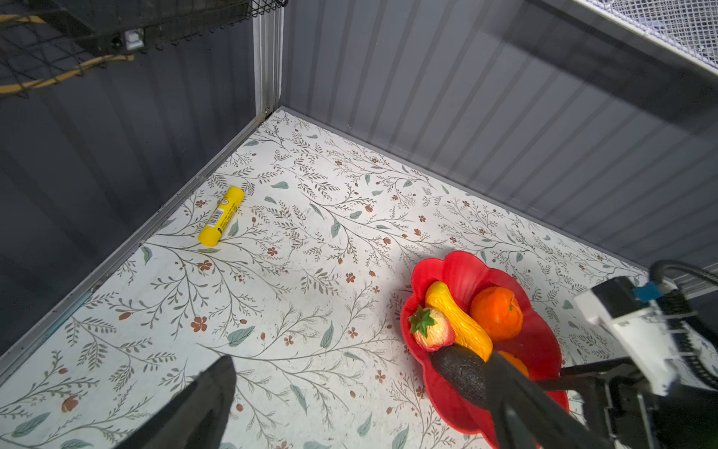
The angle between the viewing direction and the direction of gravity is 41°.
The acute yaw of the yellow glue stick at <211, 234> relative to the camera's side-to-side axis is 80°.
